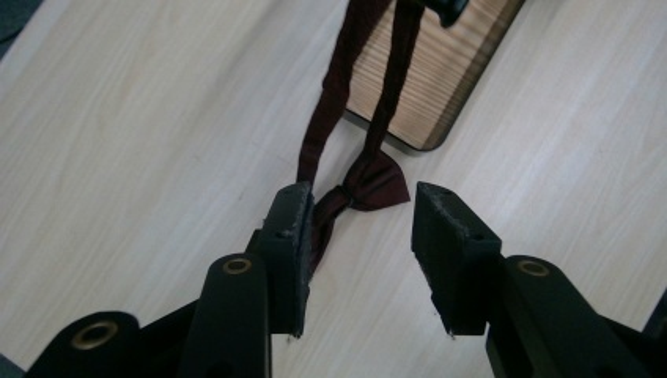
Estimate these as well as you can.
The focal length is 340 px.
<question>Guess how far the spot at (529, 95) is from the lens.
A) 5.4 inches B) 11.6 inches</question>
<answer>B) 11.6 inches</answer>
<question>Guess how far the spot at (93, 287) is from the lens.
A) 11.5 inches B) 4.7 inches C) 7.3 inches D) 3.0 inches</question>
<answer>A) 11.5 inches</answer>
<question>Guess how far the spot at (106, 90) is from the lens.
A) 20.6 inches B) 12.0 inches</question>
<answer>B) 12.0 inches</answer>
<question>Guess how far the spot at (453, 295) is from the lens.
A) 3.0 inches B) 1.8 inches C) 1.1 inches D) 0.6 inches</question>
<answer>A) 3.0 inches</answer>
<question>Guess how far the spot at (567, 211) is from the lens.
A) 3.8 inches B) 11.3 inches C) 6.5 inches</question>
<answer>B) 11.3 inches</answer>
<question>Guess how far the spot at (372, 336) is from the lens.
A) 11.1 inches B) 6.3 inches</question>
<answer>A) 11.1 inches</answer>
